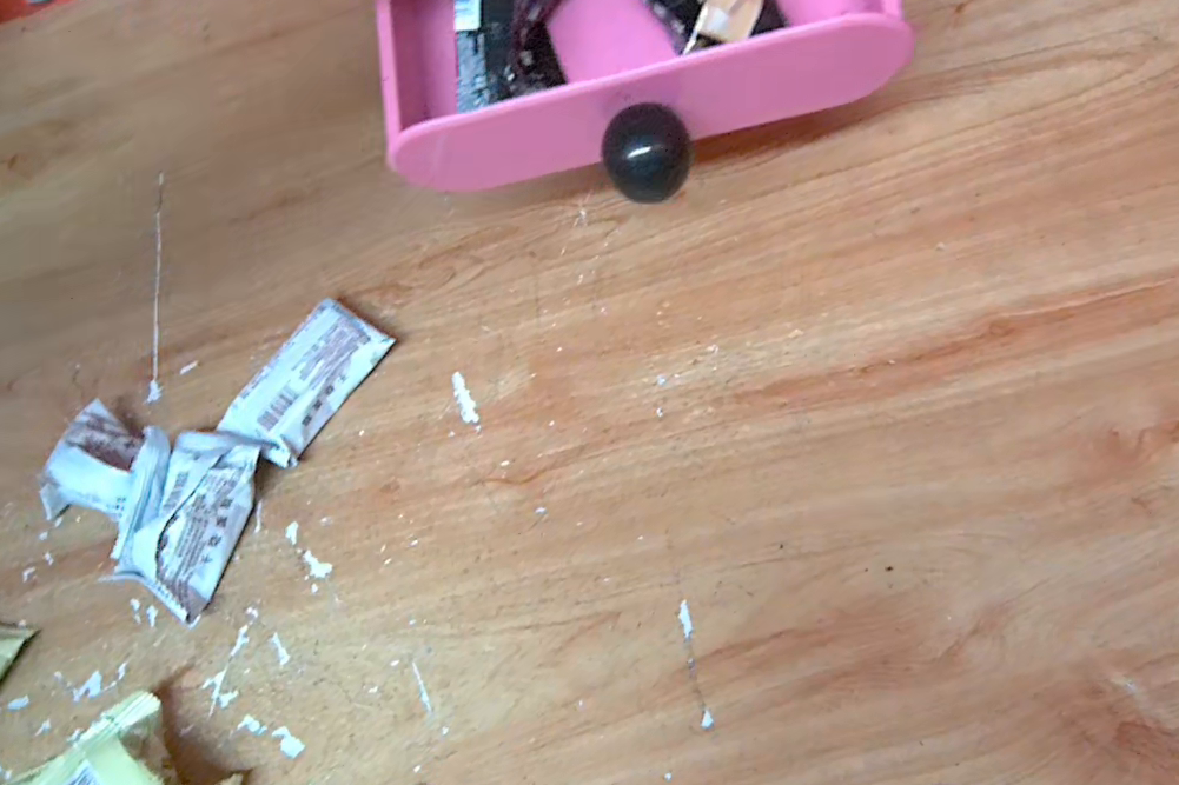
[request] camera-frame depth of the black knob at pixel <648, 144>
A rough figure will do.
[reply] approximately 25 centimetres
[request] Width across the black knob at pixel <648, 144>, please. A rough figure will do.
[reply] approximately 3 centimetres
